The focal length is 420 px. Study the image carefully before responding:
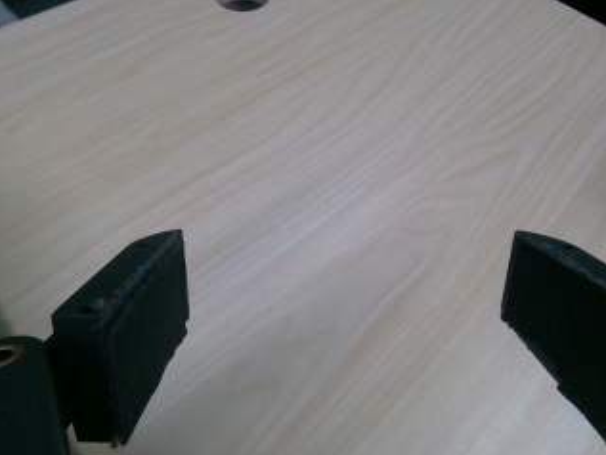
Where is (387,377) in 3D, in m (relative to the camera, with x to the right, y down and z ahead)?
(0.045, 0.080, 0.220)

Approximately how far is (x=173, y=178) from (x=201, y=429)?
15.5 centimetres

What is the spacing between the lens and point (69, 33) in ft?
1.133

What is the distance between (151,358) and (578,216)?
30.2 centimetres

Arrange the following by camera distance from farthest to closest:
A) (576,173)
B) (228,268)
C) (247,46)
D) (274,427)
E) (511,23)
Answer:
1. (511,23)
2. (247,46)
3. (576,173)
4. (228,268)
5. (274,427)

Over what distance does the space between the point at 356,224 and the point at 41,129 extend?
0.230 metres

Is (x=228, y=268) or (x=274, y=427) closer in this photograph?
(x=274, y=427)

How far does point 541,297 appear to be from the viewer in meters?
0.082

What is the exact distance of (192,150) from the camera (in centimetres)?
29.0

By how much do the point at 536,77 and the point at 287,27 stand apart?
0.222m

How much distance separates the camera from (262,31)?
0.362m

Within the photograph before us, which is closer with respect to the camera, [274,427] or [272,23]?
[274,427]

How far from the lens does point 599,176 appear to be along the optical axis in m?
0.303

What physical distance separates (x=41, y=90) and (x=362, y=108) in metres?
0.242

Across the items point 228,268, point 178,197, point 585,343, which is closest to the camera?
point 585,343

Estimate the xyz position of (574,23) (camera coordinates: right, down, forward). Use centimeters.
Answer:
(26.5, -19.9, 39.8)

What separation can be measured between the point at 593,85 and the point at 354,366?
1.081ft

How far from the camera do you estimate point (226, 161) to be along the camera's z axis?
28.6 centimetres

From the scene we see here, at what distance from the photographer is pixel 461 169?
11.69 inches

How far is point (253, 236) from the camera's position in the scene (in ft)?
0.847

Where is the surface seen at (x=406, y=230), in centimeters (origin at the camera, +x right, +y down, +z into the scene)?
(6.7, 0.2, 26.7)

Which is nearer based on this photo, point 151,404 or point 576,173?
point 151,404

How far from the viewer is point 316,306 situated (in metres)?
0.237
